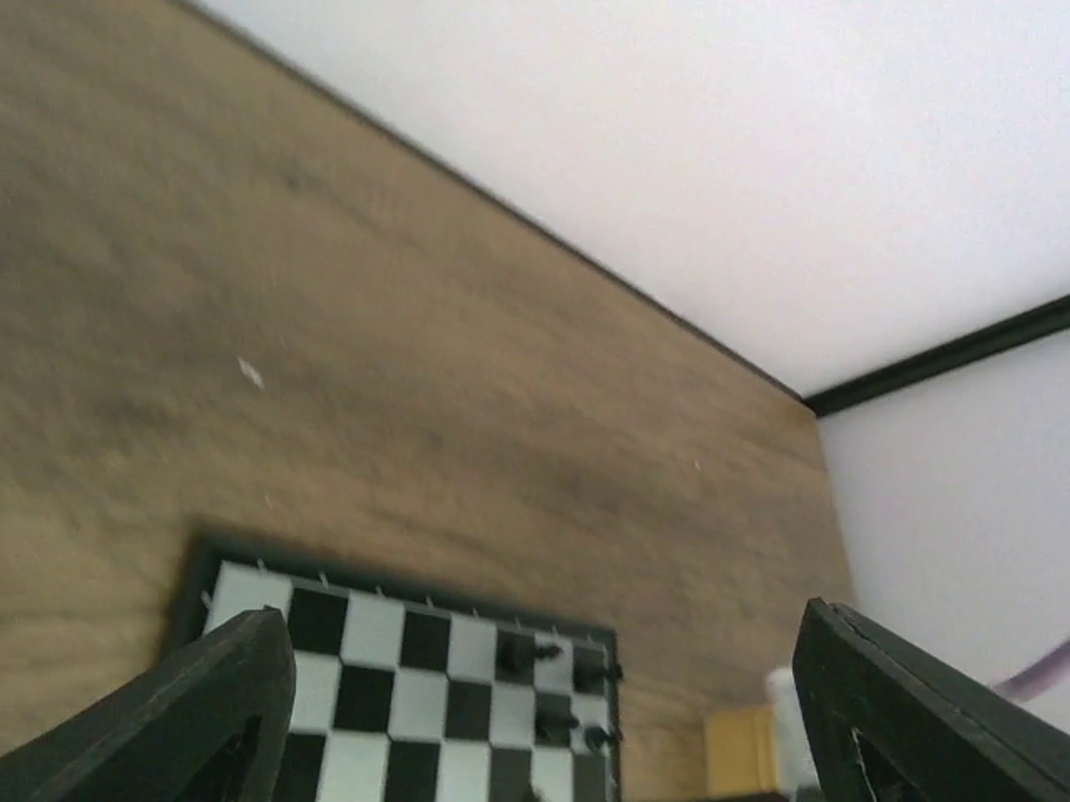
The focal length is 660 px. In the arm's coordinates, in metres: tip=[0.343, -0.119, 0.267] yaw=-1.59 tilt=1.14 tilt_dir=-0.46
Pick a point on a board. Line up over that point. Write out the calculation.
Board: at (410, 714)
Going straight down, the gripper lands at: (107, 738)
Gap right in the image ≈ 0.129 m
Gap up in the image ≈ 0.016 m
Image right, in the arm's axes = (cos(yaw), sin(yaw)) = (cos(-1.59), sin(-1.59)) = (-0.019, -1.000)
Image up, in the arm's axes = (-sin(yaw), cos(yaw)) = (1.000, -0.019)
Move = gap right * image right + gap up * image up = 0.129 * (-0.019, -1.000) + 0.016 * (1.000, -0.019) = (0.014, -0.129) m
Target = tip + move = (0.343, -0.119) + (0.014, -0.129) = (0.357, -0.248) m
Distance to move = sqrt(0.014^2 + (-0.129)^2) = 0.130 m
Lined up already (within 0.02 m)? 0.130 >= 0.02, so no
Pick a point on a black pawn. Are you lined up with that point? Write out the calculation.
Black pawn: at (596, 736)
Going straight down, the gripper lands at: (107, 738)
Gap right in the image ≈ 0.260 m
Gap up in the image ≈ 0.011 m
Image right, in the arm's axes = (cos(yaw), sin(yaw)) = (cos(-1.59), sin(-1.59)) = (-0.019, -1.000)
Image up, in the arm's axes = (-sin(yaw), cos(yaw)) = (1.000, -0.019)
Move = gap right * image right + gap up * image up = 0.260 * (-0.019, -1.000) + 0.011 * (1.000, -0.019) = (0.006, -0.260) m
Target = tip + move = (0.343, -0.119) + (0.006, -0.260) = (0.349, -0.379) m
Distance to move = sqrt(0.006^2 + (-0.260)^2) = 0.260 m
Lined up (within 0.02 m)? 0.260 >= 0.02, so no
